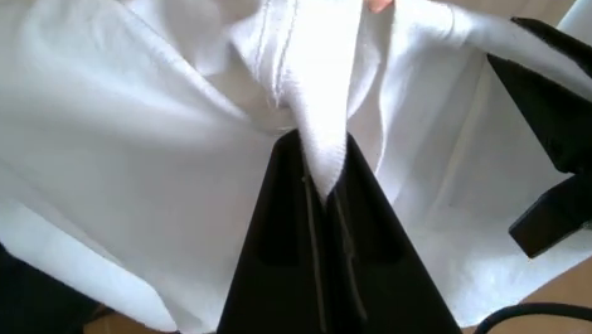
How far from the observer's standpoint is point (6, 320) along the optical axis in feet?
1.52

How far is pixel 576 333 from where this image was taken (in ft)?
4.01

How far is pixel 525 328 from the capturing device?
1233mm

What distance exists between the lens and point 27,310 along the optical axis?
48.4 centimetres

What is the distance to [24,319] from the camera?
0.49 meters
